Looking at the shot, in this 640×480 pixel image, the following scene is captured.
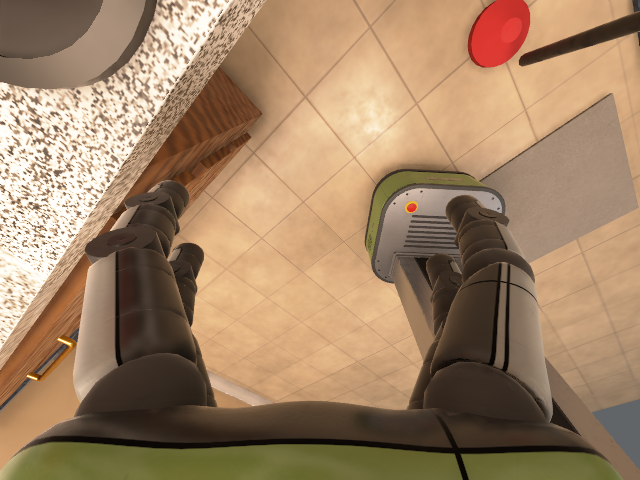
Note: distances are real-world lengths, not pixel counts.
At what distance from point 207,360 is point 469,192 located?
78.36 inches

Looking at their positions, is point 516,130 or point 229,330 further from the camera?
point 229,330

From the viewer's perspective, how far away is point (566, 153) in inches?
39.64

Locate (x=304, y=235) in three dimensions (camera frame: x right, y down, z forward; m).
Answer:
(-0.079, -0.023, 1.237)

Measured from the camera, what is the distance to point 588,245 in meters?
1.267

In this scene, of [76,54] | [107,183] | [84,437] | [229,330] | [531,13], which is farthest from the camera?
[229,330]

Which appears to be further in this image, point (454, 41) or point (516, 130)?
point (516, 130)

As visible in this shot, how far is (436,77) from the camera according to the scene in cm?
88.0

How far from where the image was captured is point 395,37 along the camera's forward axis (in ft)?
2.691

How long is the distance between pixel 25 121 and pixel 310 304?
142.4 centimetres

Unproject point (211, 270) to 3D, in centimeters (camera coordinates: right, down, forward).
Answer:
(-60.8, 17.1, 136.0)

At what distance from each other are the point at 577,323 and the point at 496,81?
1.691 m

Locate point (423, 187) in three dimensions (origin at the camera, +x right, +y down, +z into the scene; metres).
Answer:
(0.359, -0.182, 0.842)

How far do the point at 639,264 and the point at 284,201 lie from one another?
6.413ft

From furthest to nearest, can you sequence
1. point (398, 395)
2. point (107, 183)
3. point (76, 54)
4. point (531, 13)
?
point (398, 395) > point (531, 13) > point (107, 183) > point (76, 54)

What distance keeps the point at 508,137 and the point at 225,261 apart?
4.691 ft

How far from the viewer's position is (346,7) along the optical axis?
2.561 feet

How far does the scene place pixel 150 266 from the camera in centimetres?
6.5

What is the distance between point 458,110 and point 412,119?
0.570 feet

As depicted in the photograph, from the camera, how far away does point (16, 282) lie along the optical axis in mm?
252

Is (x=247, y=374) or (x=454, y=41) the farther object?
(x=247, y=374)

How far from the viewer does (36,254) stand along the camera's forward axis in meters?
0.232

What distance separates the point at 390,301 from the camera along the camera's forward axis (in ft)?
4.881
